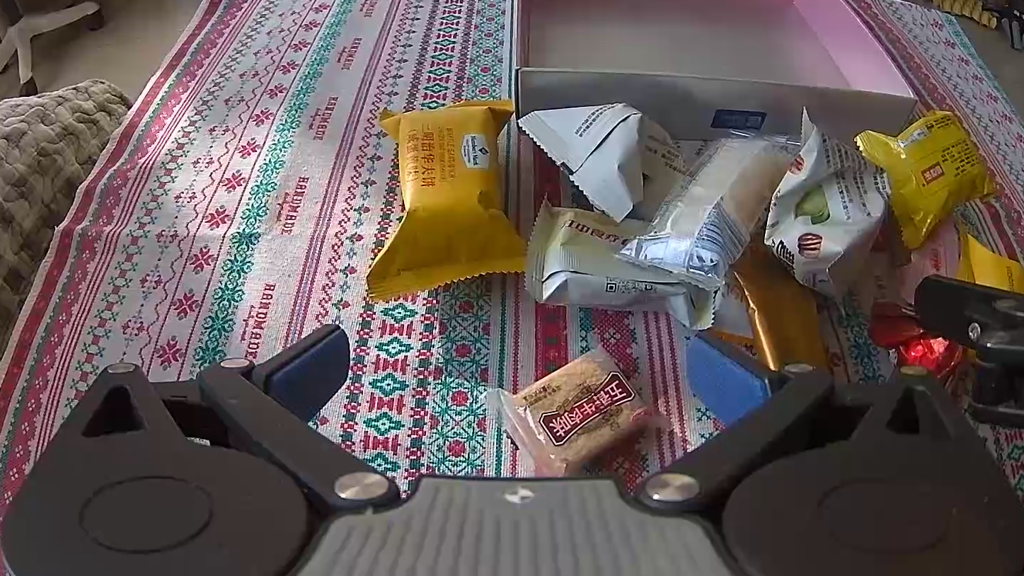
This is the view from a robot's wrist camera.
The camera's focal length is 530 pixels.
i need the depth for the yellow snack packet seen at <453, 233>
Round it. -> 22 cm
To pick up the brown packet seen at <567, 419>, how wide is it across? Round it. -> 5 cm
What distance is the pink box seen at <705, 39> from the camera at? Round it. -> 36 cm
